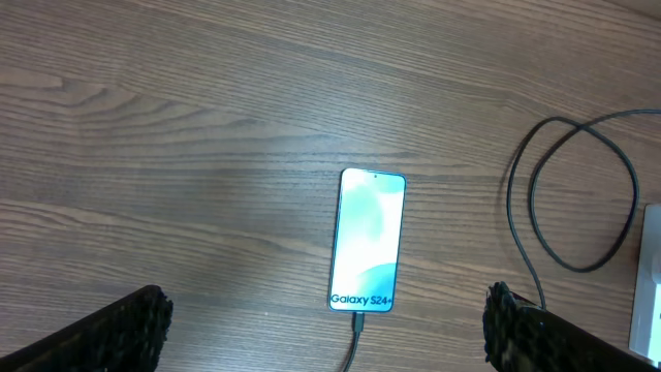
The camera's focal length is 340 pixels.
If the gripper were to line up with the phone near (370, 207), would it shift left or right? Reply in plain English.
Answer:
It's right for the phone.
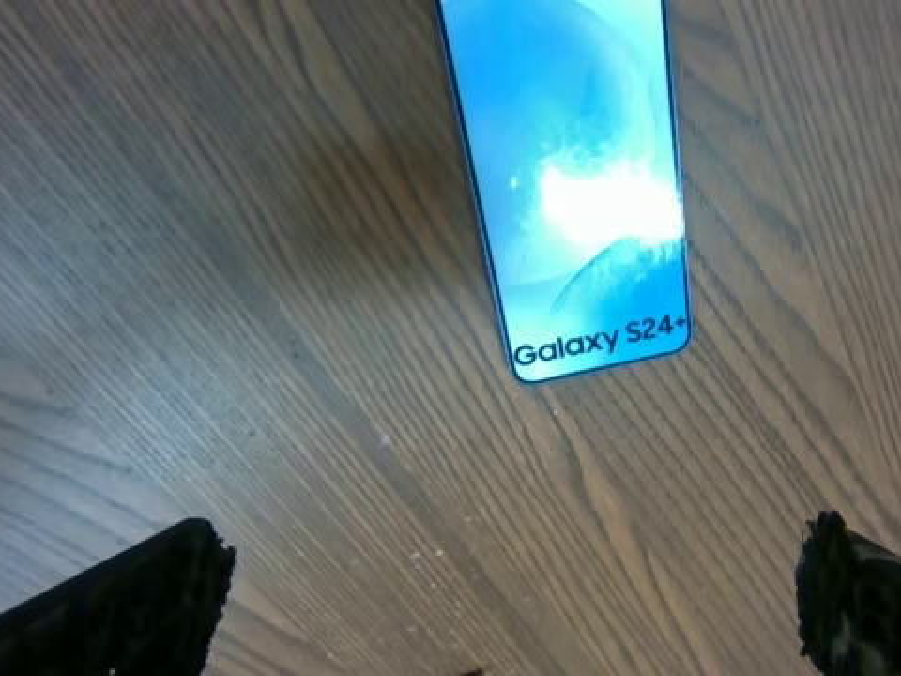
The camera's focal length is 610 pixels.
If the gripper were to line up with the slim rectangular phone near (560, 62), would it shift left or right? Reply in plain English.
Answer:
It's right for the slim rectangular phone.
